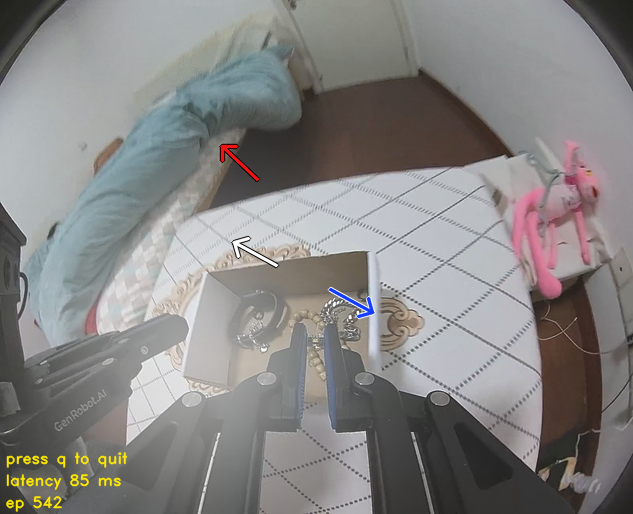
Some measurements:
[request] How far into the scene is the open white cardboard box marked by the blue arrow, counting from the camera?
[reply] 17.0 centimetres
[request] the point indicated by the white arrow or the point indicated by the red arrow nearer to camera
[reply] The point indicated by the white arrow
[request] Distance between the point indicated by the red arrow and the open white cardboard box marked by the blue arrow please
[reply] 73.5 centimetres
